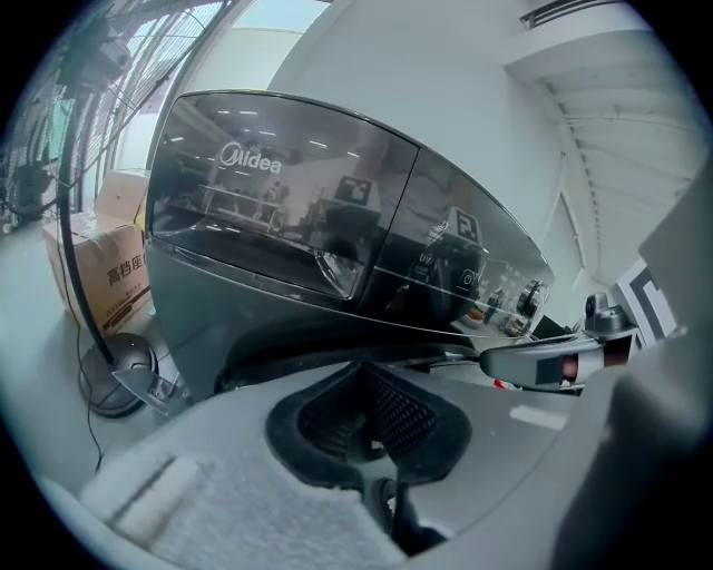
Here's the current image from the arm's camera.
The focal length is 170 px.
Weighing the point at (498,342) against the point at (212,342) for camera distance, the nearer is the point at (212,342).
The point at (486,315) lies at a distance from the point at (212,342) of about 299 mm.
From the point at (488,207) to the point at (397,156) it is 89 mm.
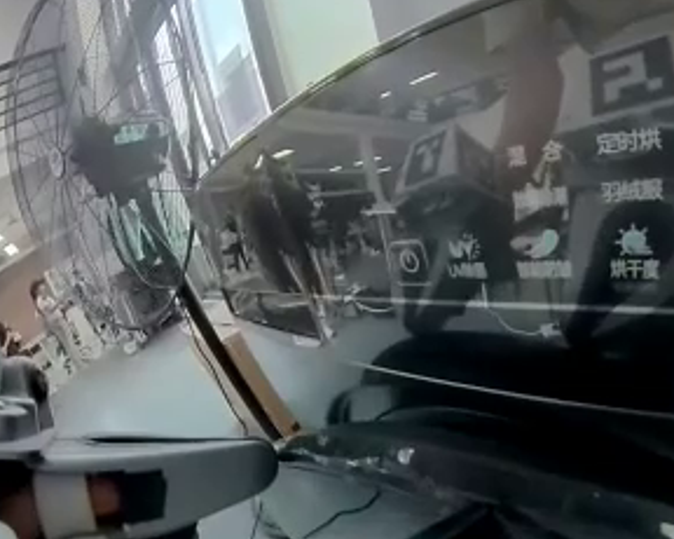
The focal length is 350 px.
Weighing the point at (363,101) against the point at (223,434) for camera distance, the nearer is the point at (363,101).
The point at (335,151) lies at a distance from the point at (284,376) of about 246 mm.
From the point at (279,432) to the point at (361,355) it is 958 mm.
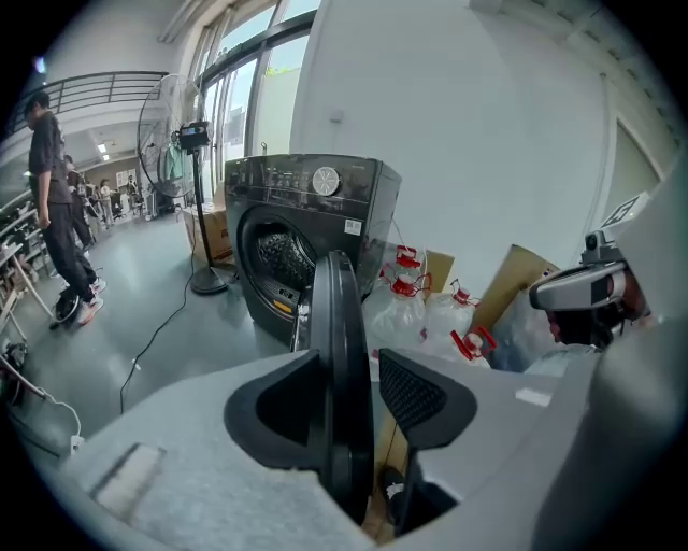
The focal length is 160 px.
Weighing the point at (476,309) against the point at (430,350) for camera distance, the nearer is the point at (430,350).
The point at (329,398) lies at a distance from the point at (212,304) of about 1251 mm.
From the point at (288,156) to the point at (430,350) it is 782 mm.
